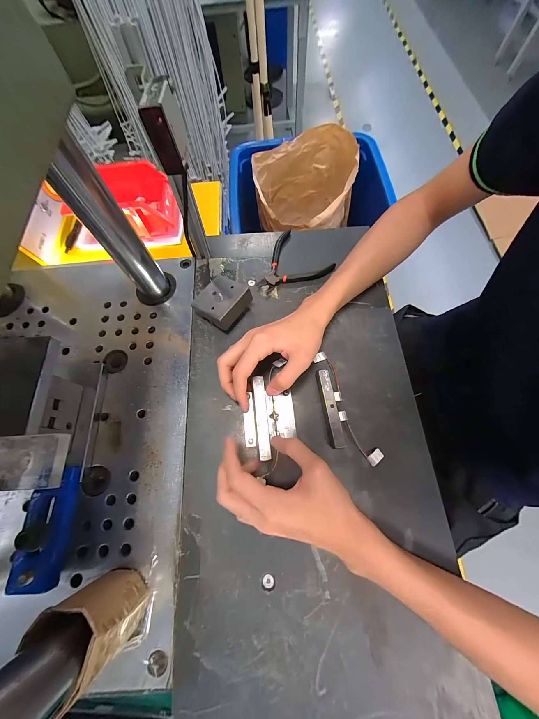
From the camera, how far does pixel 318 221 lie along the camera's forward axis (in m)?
0.652

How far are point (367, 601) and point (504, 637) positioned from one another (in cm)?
10.8

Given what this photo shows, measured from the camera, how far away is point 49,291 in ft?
1.381

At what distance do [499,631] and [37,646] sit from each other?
356 mm

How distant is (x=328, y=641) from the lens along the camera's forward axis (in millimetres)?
254

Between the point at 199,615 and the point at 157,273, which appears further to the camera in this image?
the point at 157,273

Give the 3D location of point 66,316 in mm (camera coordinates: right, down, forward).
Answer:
(-319, -68, 402)

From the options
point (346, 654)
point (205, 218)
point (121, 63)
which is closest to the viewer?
point (346, 654)

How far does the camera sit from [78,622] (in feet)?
0.669

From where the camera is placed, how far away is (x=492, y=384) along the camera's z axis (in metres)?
0.365

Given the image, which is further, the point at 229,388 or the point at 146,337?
the point at 146,337

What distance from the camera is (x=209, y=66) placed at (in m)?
0.927

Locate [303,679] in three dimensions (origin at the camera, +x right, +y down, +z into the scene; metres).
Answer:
(0.032, 0.305, 0.244)

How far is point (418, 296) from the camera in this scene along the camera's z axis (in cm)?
57.1

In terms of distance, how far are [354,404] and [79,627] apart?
331 millimetres

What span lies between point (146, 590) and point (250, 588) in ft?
0.350

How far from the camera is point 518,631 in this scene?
0.216m

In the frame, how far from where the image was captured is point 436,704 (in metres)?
0.238

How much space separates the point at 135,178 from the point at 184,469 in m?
0.563

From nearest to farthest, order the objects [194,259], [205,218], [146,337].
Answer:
[146,337]
[194,259]
[205,218]

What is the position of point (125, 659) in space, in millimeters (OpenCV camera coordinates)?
(-140, 292, 248)

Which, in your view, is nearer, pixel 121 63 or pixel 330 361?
pixel 330 361

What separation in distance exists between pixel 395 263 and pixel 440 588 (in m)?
0.380
